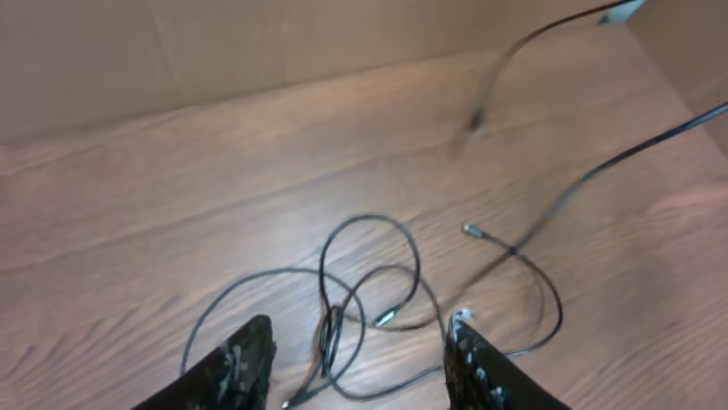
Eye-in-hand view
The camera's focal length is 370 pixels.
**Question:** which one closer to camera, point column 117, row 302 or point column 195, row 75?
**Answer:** Point column 117, row 302

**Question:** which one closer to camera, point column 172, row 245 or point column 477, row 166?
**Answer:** Point column 172, row 245

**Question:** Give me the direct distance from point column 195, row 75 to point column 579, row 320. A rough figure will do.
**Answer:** 62 cm

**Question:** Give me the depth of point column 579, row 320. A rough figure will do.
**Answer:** 52 cm

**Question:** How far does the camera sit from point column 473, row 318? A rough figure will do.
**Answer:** 49 cm

